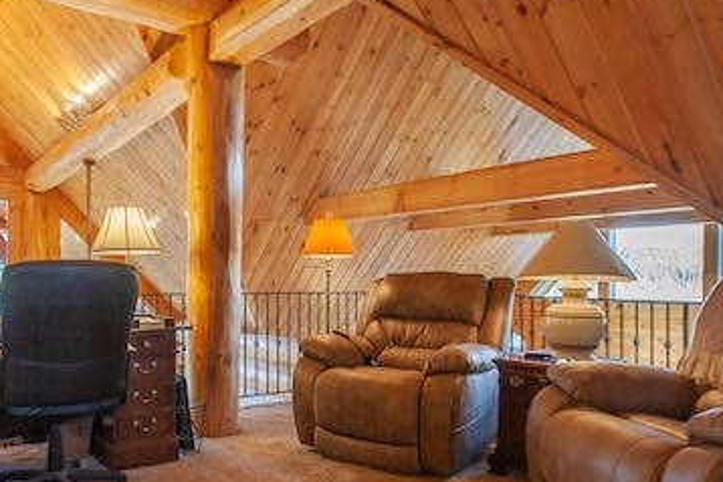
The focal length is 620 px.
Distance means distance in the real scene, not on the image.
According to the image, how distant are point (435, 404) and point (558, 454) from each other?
77cm

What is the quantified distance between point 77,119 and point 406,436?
4852 millimetres

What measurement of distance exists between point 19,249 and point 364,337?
20.7 ft

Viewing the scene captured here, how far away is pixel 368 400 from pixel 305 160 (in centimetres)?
303

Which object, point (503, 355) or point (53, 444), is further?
point (503, 355)

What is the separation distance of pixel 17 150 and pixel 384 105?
5421 millimetres

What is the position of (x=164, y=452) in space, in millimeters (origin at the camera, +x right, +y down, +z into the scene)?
(-1022, 1100, 3053)

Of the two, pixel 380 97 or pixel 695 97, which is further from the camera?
pixel 380 97

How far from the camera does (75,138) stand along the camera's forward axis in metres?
5.94

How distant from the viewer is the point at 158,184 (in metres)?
6.45

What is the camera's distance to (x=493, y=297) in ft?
11.6

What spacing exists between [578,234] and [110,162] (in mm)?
5491

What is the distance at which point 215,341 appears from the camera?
11.8 ft

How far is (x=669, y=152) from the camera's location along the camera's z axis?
3006 millimetres

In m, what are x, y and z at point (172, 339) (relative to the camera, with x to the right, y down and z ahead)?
(-1.01, 0.53, 3.17)

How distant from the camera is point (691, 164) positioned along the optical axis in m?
2.98

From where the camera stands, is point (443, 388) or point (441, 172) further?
point (441, 172)

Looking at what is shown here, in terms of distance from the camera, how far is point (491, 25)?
3105 mm

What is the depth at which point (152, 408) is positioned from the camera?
3.05 metres

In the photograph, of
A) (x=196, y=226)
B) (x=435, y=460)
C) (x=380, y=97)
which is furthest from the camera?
(x=380, y=97)

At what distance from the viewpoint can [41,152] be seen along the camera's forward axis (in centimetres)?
764

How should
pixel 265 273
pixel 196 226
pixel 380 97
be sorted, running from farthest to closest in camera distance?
1. pixel 265 273
2. pixel 380 97
3. pixel 196 226

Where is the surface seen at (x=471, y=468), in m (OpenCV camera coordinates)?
(0.54, 1.15, 3.13)
